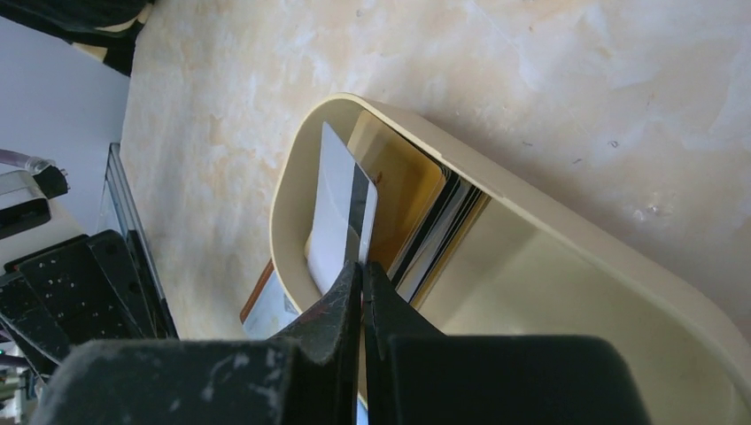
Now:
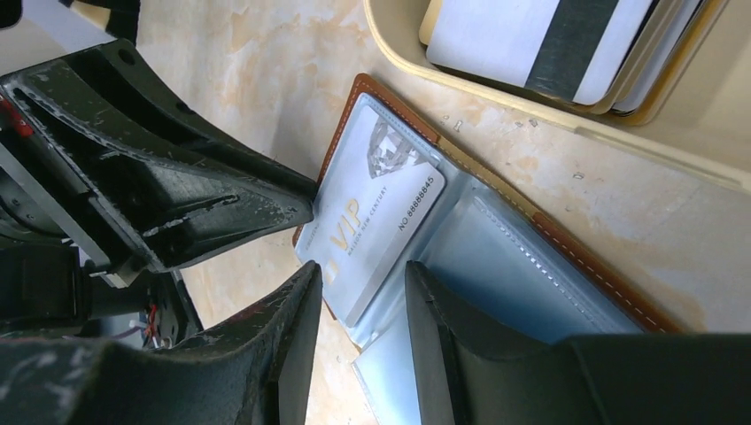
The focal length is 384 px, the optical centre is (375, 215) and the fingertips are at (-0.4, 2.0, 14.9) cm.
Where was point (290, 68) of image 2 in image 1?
[247, 185]
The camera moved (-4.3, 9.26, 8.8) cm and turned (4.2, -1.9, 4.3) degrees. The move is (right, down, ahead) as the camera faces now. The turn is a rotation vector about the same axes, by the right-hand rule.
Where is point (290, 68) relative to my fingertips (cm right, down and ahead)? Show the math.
Match in image 1: (247, 185)
Lens distortion: small
With the camera's turn undone = (247, 185) rotated by (-4.2, 1.9, -4.3) degrees = (260, 222)
Shift in y = 222 − 68 = 154 px
Pixels from centre = 222 − 215 = 7 px
Depth = (focal length × move down − pixels from centre × move ahead) ÷ shift = (384 × 9.26 − 7 × 8.8) ÷ 154 = (3555.84 − 61.6) ÷ 154 = 3494.24 ÷ 154 = 22.7 cm
Right of the camera = (x − centre x) × depth ÷ focal length = (290 − 375) × 22.7 ÷ 384 = -5.0 cm
Down from the camera = (y − centre y) × depth ÷ focal length = (68 − 215) × 22.7 ÷ 384 = -8.7 cm
From the fingertips = (right, down, depth) − fingertips = (-5.0, -8.7, 22.7) − (-0.4, 2.0, 14.9) = (-4.6, -10.7, 7.8) cm
Would closing now pinch that exact spot? no
